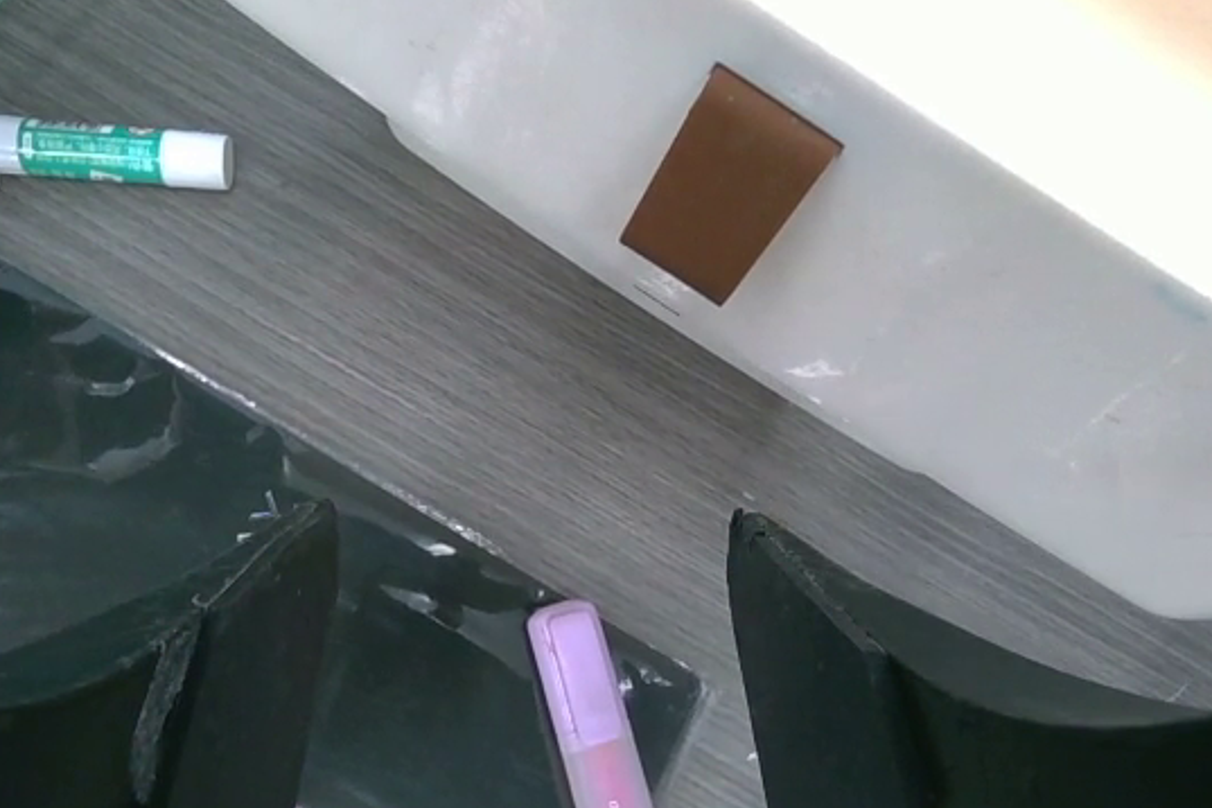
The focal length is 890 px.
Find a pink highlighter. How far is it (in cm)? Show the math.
Location: (612, 804)
Edges: (573, 799), (643, 780)
Size in pixels = sqrt((643 - 573)^2 + (799 - 780)^2) = 73 px
True size ≈ 2.2 cm
Depth = focal length * true size / size in pixels = 890 * 2.2 / 73 = 26.8 cm
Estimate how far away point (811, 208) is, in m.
0.12
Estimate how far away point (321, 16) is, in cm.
14.8
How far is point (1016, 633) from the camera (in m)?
0.33
